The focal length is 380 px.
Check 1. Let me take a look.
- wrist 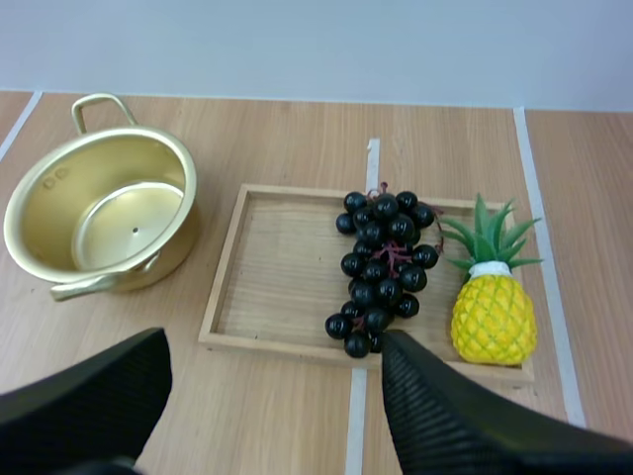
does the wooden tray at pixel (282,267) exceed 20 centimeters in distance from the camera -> yes
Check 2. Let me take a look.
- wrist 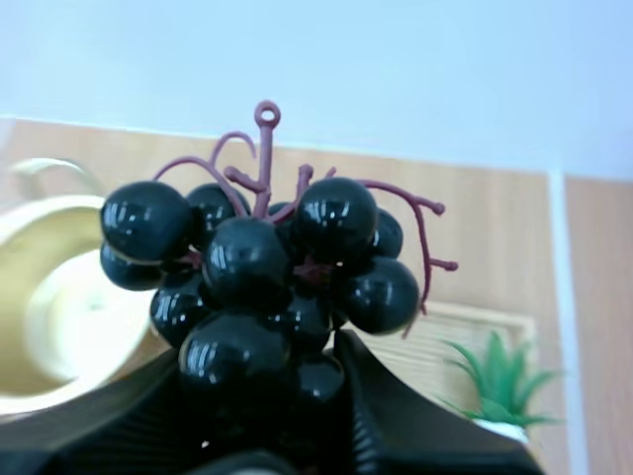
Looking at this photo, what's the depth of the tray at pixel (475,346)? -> 31.2 centimeters
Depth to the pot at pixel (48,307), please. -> 29.4 centimeters
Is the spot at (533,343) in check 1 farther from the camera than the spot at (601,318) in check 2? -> no
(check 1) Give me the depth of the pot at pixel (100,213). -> 39.6 centimeters
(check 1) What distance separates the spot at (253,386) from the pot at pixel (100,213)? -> 24.2 centimeters
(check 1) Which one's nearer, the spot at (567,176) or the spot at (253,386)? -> the spot at (253,386)
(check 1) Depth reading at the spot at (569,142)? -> 41.7 centimeters
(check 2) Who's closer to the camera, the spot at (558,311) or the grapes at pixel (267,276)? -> the grapes at pixel (267,276)
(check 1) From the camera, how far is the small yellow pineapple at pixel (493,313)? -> 26.7 centimeters
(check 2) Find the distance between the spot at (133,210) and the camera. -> 9.5 centimeters
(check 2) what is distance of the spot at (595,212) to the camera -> 35.9 centimeters
